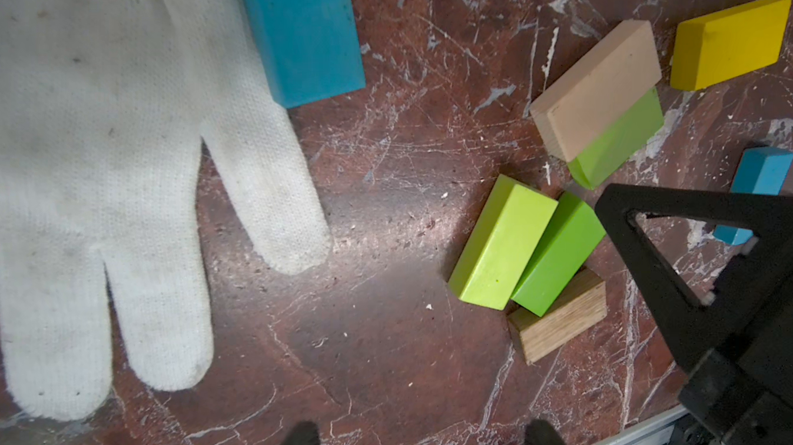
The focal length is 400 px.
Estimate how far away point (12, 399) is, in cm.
14.8
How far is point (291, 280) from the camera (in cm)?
17.2
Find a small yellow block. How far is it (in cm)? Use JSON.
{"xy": [728, 41], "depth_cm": 19.4}
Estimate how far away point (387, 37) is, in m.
0.148
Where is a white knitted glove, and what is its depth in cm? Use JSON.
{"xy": [57, 51], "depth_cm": 11.1}
